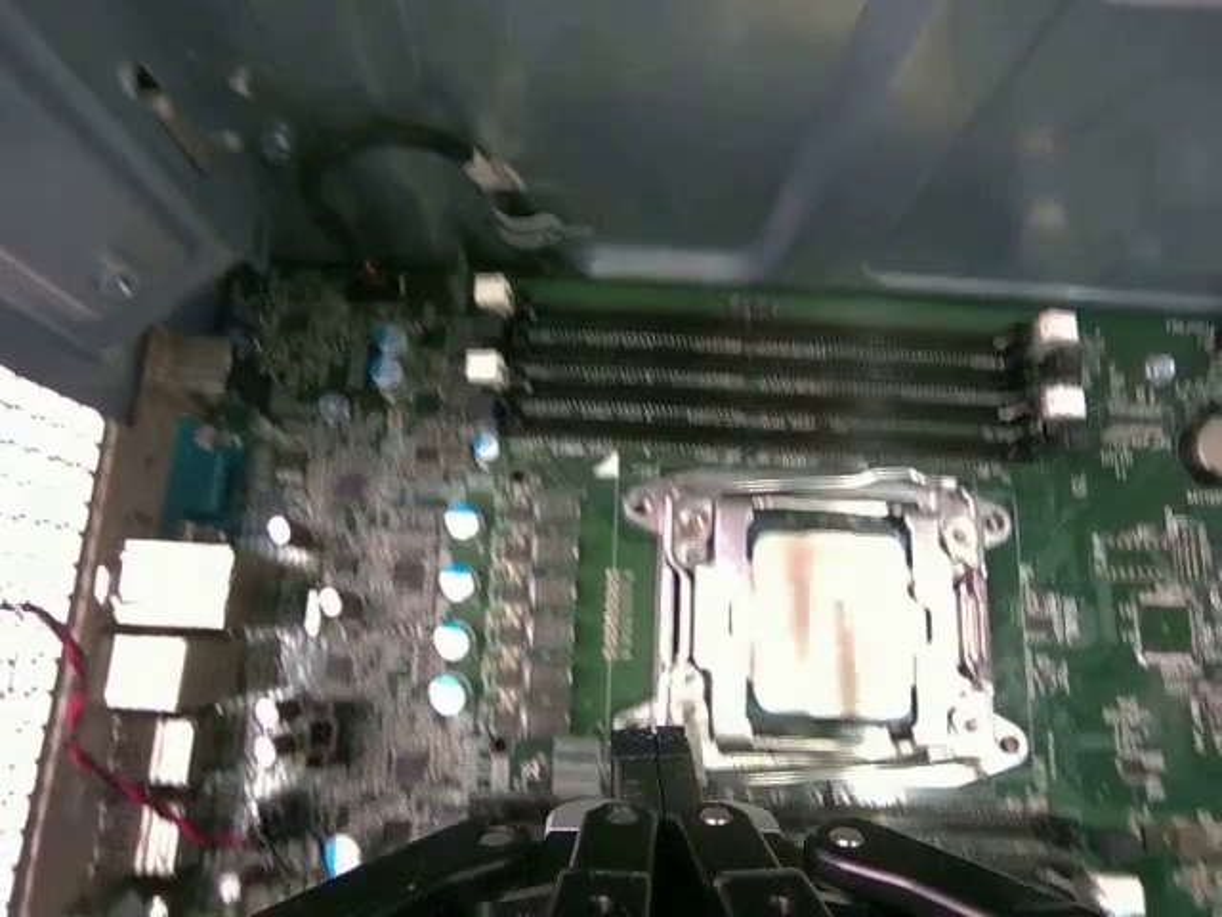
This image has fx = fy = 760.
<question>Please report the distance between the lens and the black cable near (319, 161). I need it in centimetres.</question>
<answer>15.5</answer>
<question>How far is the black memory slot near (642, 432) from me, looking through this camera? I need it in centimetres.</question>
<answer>20.1</answer>
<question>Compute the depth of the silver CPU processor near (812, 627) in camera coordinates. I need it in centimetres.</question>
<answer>18.5</answer>
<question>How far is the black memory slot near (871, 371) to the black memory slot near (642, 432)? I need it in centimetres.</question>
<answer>6.6</answer>
